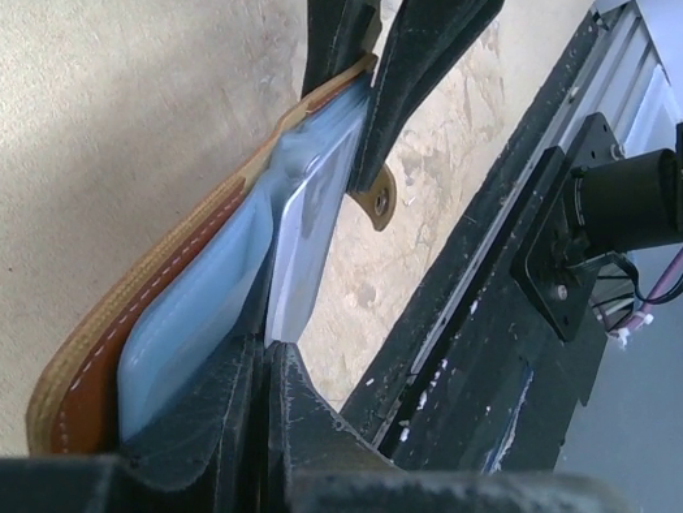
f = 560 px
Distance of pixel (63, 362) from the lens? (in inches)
2.9 inches.
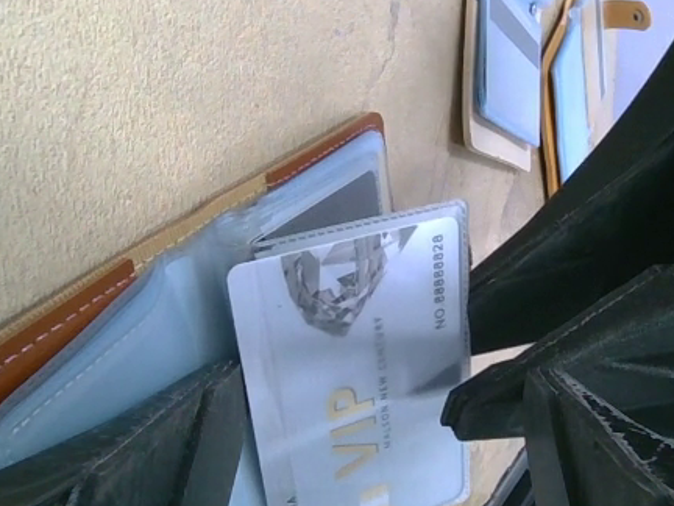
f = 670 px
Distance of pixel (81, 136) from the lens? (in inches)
4.8 inches.
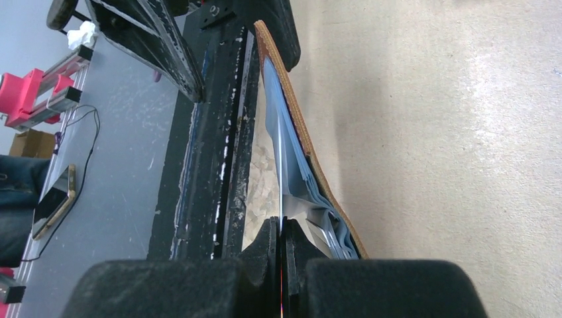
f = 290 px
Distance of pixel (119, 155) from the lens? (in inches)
17.9 inches.
